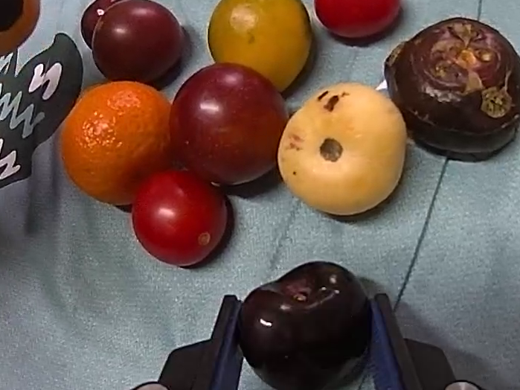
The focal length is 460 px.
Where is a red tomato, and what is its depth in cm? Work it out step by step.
Position in the image: (179, 217)
Edges: (157, 259), (199, 177)
Span in the image = √((199 − 157)² + (259 − 177)²) = 92 px
Real span ≈ 3.0 cm
Depth = focal length × real span / span in the image = 460 × 3.0 / 92 = 15.0 cm
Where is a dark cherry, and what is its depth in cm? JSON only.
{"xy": [304, 336], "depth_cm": 10.1}
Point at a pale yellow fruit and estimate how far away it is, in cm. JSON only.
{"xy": [341, 148], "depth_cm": 12.2}
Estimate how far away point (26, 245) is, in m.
0.182
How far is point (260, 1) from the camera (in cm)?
14.8
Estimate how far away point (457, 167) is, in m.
0.140
